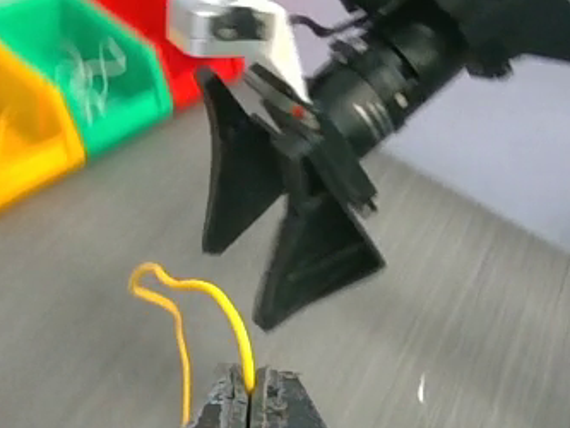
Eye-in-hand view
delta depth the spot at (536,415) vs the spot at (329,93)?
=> 0.278 m
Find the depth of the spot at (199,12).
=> 0.358 m
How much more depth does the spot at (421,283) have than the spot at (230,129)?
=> 0.306 m
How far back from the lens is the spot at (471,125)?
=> 0.889 m
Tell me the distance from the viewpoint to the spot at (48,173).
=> 0.701 m
